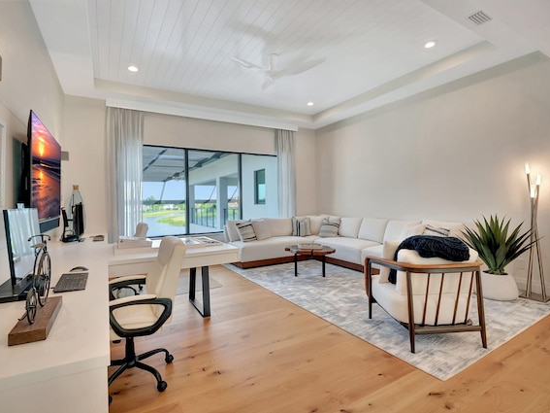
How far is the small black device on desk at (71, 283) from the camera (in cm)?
165.7
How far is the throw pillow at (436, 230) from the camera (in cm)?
404.3
